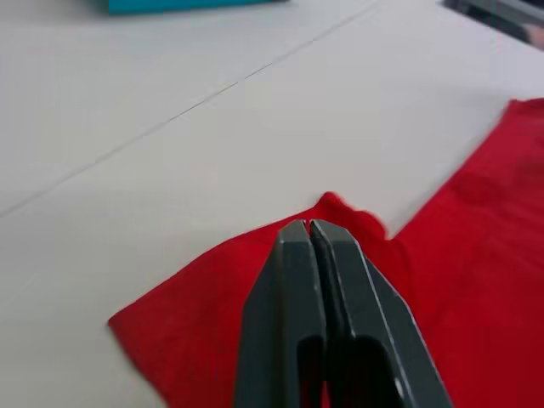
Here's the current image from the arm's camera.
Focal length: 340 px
**From this vantage point, how far off is the surface at x=533, y=144? Answer in a sentence.**
The estimated depth of the surface at x=533, y=144 from the camera is 0.244 m.

**Estimate the true distance between the surface at x=533, y=144 and the surface at x=300, y=62. Answer in a sentence.**
The direct distance between the surface at x=533, y=144 and the surface at x=300, y=62 works out to 0.184 m.

**Ranking the surface at x=300, y=62 and the surface at x=330, y=188 by distance from the camera, which comes out farther? Answer in a sentence.**
In this photo, of the surface at x=300, y=62 and the surface at x=330, y=188, the more distant one is the surface at x=300, y=62.

**How far do you reckon the surface at x=178, y=325 is from the surface at x=263, y=303? Answer in a sentence.**
The Euclidean distance from the surface at x=178, y=325 to the surface at x=263, y=303 measures 0.066 m.

**Say the depth of the surface at x=306, y=59. Answer in a sentence.**
From the viewpoint of this photo, the surface at x=306, y=59 is 0.261 m away.

**From this vantage point, how far off is the surface at x=178, y=325? Answer in a sentence.**
From the lens, the surface at x=178, y=325 is about 0.117 m away.

**In this picture, how far from the camera is the surface at x=393, y=250? Answer in a sentence.**
From the lens, the surface at x=393, y=250 is about 0.160 m away.

